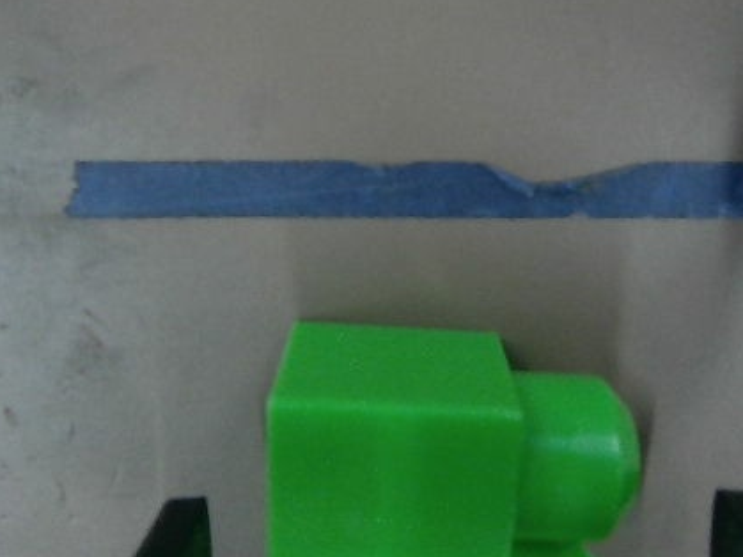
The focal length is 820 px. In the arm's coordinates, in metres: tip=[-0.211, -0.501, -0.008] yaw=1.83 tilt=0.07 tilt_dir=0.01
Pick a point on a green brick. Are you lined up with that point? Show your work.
Green brick: pixel (410, 485)
Where the gripper would land: (456, 513)
Gap right in the picture: about -0.009 m
Gap up in the picture: about 0.024 m
Picture right, in the arm's axes = (cos(yaw), sin(yaw)) = (cos(1.83), sin(1.83)) = (-0.256, 0.967)
Picture up, in the arm's axes = (-sin(yaw), cos(yaw)) = (-0.967, -0.256)
Move = gap right * picture right + gap up * picture up = -0.009 * (-0.256, 0.967) + 0.024 * (-0.967, -0.256) = (-0.021, -0.015) m
Target = tip + move = (-0.211, -0.501) + (-0.021, -0.015) = (-0.232, -0.516) m
Distance to move = sqrt((-0.021)^2 + (-0.015)^2) = 0.026 m
Lined up (within 0.02 m)? 0.026 >= 0.02, so no
